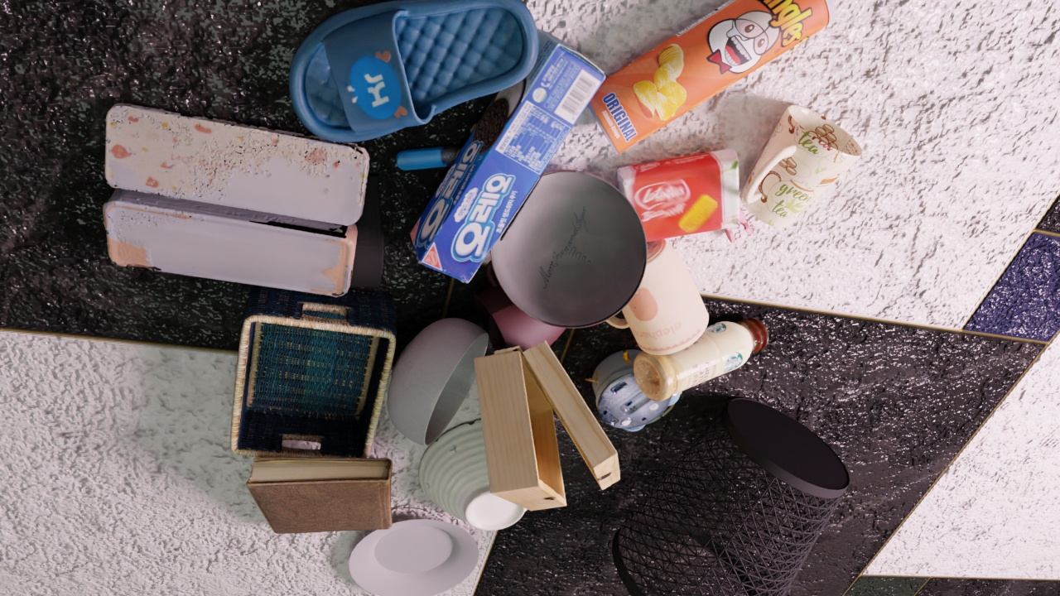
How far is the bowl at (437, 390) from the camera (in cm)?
78.6
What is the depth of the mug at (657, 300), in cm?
79.7
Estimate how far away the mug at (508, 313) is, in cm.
78.3
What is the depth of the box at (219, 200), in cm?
68.0
